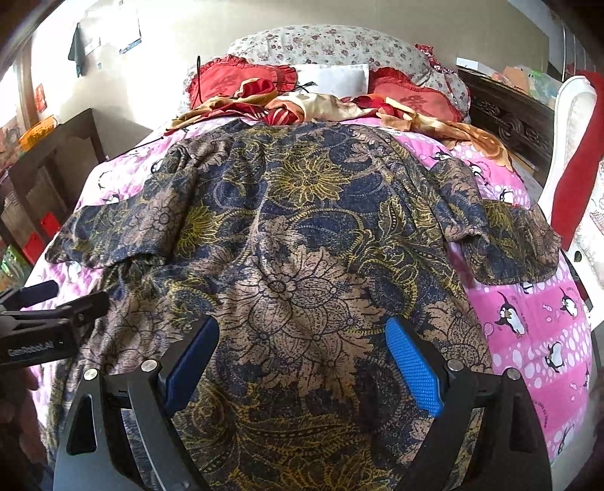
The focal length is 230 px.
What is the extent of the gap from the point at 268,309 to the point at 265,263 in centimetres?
4.5

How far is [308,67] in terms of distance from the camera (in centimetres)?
64.0

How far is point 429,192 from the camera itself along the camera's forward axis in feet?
0.719

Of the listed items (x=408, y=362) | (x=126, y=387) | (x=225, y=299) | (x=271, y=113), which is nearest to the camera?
(x=126, y=387)

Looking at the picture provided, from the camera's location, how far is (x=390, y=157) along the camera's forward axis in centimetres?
25.6

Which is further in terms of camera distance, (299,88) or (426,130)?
(299,88)

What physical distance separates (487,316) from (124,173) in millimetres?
573

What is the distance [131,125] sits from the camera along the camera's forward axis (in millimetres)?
1048

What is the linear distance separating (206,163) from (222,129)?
8.7 centimetres

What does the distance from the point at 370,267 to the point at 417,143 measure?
0.843 ft

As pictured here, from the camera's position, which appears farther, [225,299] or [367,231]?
[367,231]

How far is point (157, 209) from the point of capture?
223mm

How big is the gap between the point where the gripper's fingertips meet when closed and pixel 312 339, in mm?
40

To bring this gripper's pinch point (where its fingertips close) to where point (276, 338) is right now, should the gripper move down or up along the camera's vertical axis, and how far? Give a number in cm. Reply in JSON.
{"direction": "down", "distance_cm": 2.5}

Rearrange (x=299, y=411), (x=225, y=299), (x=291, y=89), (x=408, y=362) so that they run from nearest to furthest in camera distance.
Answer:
1. (x=408, y=362)
2. (x=299, y=411)
3. (x=225, y=299)
4. (x=291, y=89)

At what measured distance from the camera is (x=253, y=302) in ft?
0.595

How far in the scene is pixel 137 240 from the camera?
7.76 inches

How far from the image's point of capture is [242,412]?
0.127m

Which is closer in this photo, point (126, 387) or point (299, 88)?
point (126, 387)

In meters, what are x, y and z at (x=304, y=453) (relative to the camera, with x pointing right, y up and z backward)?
(0.001, -0.126, -0.107)

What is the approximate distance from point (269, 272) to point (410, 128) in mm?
383

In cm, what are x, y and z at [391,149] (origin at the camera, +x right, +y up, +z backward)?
(11.5, 13.4, -26.3)

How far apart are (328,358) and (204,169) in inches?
10.87

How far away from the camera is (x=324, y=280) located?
0.193 m

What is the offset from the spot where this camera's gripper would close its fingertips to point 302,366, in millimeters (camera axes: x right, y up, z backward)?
(-1, -41, -18)

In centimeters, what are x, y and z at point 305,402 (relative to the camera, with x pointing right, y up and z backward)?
(0.2, -9.8, -13.2)

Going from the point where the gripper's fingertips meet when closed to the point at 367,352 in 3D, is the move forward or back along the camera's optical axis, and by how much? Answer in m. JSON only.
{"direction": "forward", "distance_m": 0.023}
